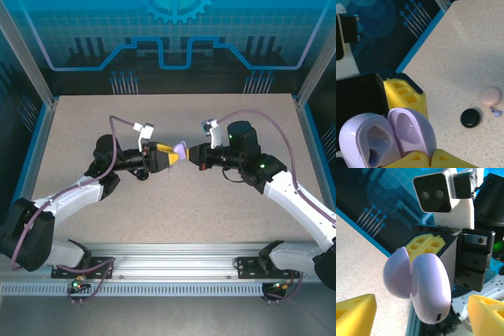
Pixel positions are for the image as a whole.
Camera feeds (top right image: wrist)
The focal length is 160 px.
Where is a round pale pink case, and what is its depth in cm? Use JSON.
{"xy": [490, 96], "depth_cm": 37.1}
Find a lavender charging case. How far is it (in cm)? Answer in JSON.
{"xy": [407, 128], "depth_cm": 8.5}
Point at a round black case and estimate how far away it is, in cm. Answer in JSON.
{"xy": [470, 118], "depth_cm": 37.6}
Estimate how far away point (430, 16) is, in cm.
77.8
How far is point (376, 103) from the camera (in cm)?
16.1
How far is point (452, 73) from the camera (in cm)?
51.2
